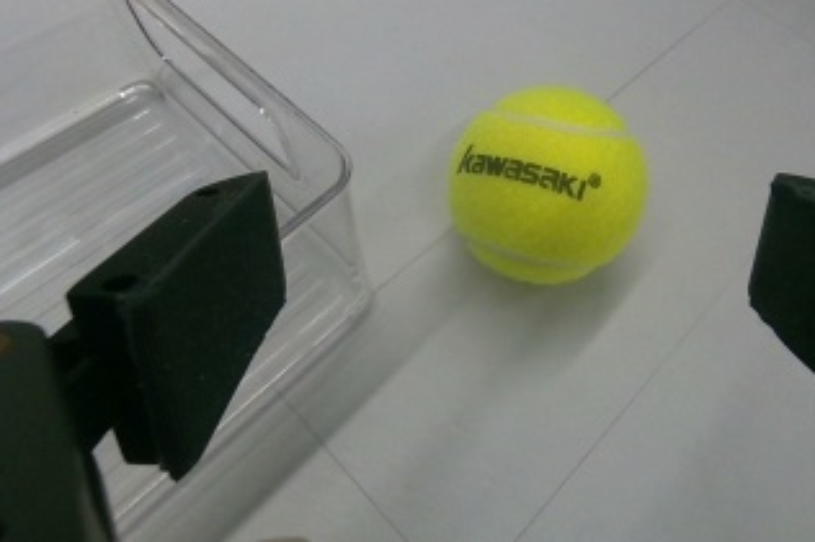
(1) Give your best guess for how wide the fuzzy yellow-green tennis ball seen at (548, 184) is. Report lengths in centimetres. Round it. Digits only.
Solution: 6
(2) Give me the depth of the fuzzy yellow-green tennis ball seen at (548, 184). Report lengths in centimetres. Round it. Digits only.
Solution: 16
